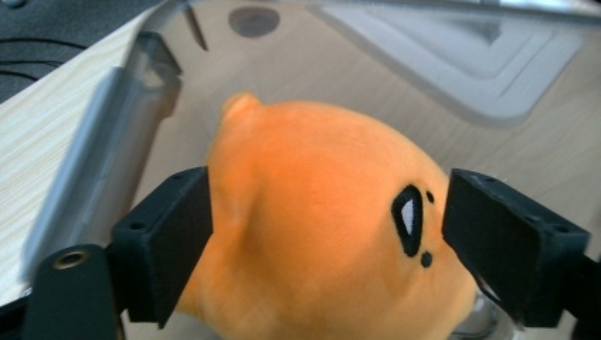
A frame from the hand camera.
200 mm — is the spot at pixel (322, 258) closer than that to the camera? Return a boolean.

True

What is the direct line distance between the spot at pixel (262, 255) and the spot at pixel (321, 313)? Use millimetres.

28

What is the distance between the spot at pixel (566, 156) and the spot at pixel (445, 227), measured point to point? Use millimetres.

224

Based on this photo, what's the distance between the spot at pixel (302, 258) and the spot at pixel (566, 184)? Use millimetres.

245

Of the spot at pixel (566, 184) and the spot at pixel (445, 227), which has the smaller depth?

spot at pixel (445, 227)

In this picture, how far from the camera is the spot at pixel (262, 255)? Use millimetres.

111

